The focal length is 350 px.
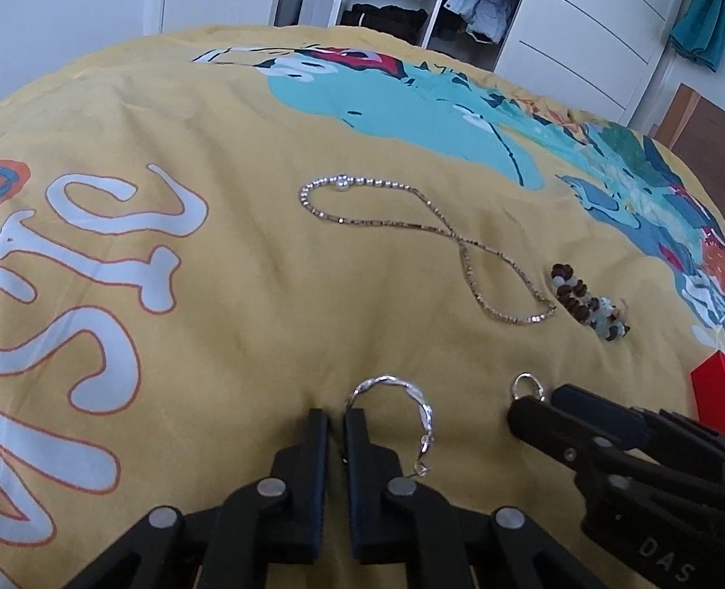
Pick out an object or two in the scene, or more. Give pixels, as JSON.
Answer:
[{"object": "twisted silver hoop earring", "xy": [398, 410]}]

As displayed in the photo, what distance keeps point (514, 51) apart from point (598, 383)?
1.454 m

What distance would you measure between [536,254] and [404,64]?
52.9cm

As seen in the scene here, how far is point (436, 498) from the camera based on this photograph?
2.74 inches

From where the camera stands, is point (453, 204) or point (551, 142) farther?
point (551, 142)

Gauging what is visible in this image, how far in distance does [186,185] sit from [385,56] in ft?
1.868

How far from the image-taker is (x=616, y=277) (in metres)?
0.247

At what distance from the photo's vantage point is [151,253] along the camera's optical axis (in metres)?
0.135

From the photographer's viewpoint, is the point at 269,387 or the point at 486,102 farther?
the point at 486,102

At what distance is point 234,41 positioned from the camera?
0.525m

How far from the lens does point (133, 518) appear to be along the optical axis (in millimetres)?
69

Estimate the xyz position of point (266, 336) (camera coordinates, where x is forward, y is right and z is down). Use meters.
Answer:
(0.127, -0.036, 0.015)

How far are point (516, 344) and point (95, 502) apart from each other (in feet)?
0.611

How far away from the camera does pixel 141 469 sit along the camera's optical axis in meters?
0.080

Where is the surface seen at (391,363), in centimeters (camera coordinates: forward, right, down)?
(13.8, 1.2, 2.7)

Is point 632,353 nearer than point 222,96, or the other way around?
point 632,353

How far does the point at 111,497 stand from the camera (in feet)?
0.231

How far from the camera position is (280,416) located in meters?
0.109
